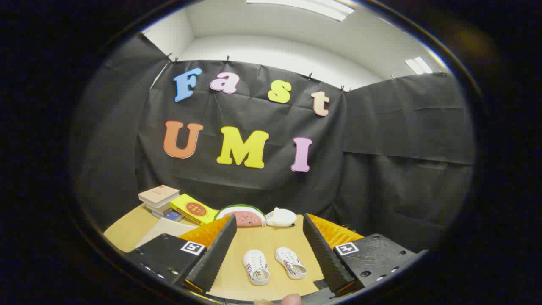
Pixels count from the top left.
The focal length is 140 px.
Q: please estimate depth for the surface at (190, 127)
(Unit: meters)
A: 0.930
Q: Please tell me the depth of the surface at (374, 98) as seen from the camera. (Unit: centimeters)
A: 88.2
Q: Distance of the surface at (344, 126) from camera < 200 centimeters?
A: yes
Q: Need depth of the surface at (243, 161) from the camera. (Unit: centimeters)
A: 101.3
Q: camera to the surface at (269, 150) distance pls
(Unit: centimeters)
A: 106.2
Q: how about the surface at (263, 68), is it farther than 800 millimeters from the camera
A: yes
